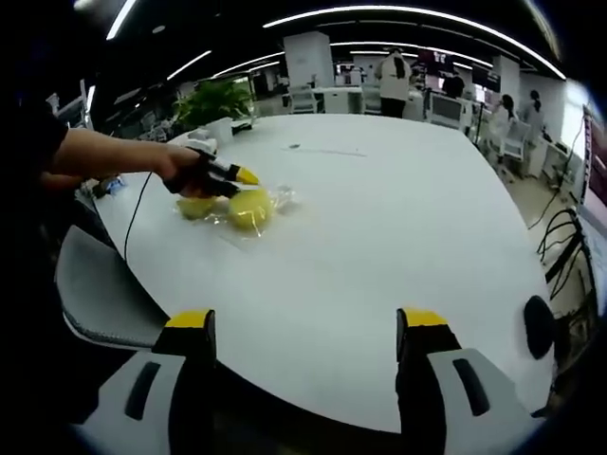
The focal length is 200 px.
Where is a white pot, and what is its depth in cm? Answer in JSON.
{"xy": [220, 128], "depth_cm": 77.8}
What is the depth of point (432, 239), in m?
0.271
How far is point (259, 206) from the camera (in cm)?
33.8
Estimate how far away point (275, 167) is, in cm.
53.5
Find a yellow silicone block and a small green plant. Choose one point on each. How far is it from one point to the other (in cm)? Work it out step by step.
Yellow silicone block: pixel (251, 209), depth ≈ 33.4 cm
Small green plant: pixel (215, 100), depth ≈ 68.3 cm
Difference in the image plane ≈ 58.8 cm
Depth difference = 68.3 - 33.4 = 34.9 cm
Straight-line distance = √(difference in the image plane² + depth difference²) = √(58.8² + 34.9²) = 68.4 cm
